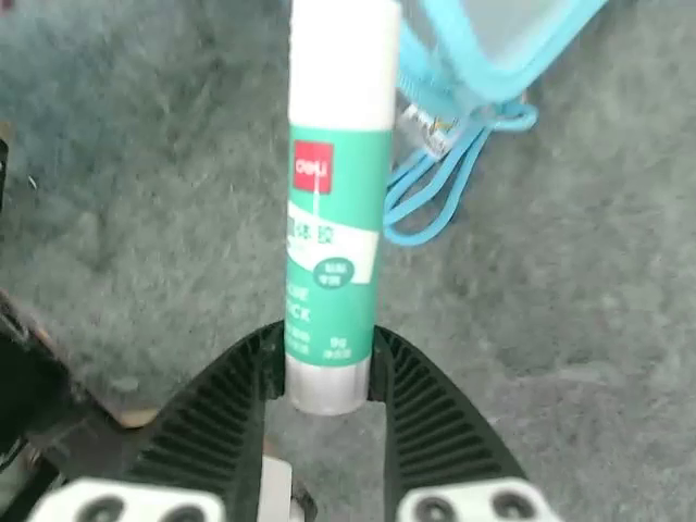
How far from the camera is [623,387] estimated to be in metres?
0.28

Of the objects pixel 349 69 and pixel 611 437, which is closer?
pixel 349 69

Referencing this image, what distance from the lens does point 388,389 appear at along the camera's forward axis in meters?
0.11

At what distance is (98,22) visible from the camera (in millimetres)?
217

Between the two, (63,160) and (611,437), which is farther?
(611,437)

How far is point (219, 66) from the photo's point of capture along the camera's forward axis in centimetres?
22.5

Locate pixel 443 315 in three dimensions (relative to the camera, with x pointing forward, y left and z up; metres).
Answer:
(0.257, -0.044, -0.029)

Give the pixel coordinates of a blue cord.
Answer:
(435, 185)

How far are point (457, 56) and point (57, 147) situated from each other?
0.611 ft

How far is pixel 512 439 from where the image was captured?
27.5cm

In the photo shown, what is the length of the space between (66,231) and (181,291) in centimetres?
5.9

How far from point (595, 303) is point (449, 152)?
4.54 inches

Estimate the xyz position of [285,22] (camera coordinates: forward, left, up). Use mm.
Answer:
(225, 33, 109)

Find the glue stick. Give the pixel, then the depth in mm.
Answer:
[332, 196], 102 mm

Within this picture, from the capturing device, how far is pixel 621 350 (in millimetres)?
272

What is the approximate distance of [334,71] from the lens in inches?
3.69

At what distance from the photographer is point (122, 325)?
0.24 metres

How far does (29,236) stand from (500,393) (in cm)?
24.9

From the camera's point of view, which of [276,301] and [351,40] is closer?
[351,40]
